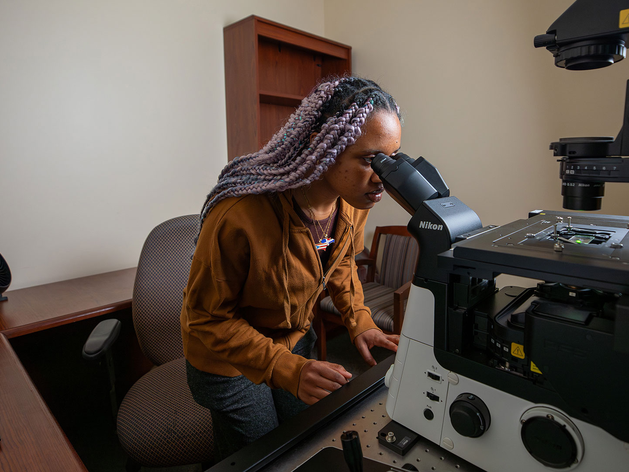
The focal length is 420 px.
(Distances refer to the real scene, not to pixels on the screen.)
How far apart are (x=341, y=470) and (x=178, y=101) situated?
89.2 inches

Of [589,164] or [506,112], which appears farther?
[506,112]

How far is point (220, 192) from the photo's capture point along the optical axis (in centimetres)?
100

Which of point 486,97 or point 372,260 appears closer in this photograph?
point 486,97

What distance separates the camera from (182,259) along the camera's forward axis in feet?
5.41

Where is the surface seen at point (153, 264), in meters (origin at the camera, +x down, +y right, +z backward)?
(0.10, -0.59, -1.61)

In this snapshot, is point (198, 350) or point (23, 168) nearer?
point (198, 350)

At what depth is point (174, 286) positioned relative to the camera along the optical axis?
1.61m

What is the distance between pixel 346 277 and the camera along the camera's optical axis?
1.26 meters

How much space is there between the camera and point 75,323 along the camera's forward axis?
208 centimetres

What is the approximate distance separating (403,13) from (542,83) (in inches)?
41.4

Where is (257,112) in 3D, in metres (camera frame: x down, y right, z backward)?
(-0.71, -0.32, -2.45)

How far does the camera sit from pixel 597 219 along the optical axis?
0.73m

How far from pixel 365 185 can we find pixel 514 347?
46 centimetres

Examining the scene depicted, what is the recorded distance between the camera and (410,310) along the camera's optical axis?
64 cm

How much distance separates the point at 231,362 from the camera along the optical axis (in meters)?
0.94

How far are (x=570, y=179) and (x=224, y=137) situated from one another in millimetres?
2310

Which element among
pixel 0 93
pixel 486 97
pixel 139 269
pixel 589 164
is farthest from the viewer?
pixel 486 97

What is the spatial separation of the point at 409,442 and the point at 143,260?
4.21 feet

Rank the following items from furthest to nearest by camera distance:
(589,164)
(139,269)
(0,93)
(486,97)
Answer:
(486,97)
(0,93)
(139,269)
(589,164)

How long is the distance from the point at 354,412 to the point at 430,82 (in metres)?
2.27

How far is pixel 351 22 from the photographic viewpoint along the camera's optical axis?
2.94m

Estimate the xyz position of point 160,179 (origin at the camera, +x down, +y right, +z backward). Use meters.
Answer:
(-0.31, -0.84, -2.40)
